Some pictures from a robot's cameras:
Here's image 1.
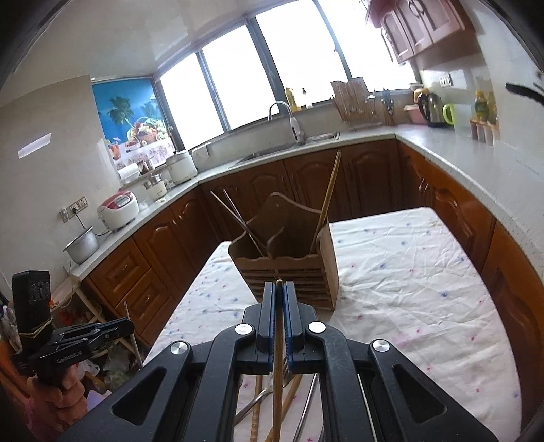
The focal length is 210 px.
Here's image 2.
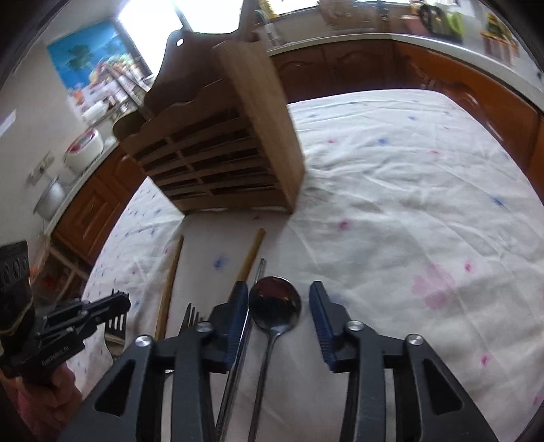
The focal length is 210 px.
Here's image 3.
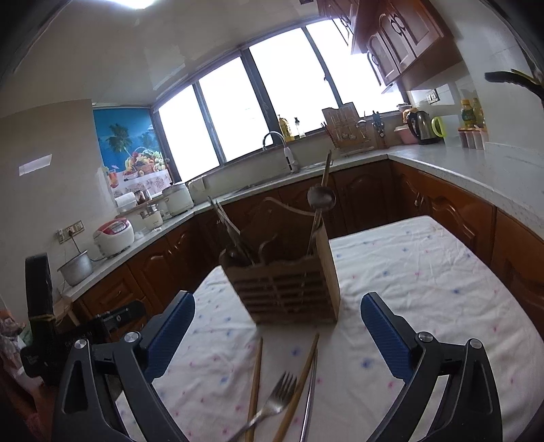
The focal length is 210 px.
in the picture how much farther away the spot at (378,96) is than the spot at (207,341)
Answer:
The spot at (378,96) is farther by 105.3 cm.
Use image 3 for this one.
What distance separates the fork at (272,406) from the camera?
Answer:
16.2 cm from the camera.
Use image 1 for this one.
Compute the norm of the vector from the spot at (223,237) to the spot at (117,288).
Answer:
It comes to 102.9 cm.
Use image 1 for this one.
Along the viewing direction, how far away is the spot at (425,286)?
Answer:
25.3 cm.
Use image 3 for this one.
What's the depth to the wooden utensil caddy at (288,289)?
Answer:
It's about 25.3 cm away.
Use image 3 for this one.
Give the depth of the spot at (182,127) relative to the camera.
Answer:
Roughly 186.0 cm from the viewpoint.
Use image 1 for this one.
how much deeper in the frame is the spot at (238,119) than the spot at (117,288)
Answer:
92.1 cm, approximately.
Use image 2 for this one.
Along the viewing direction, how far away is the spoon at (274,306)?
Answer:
It's roughly 10.4 cm from the lens.
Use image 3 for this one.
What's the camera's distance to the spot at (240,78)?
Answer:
Maybe 155.1 cm.
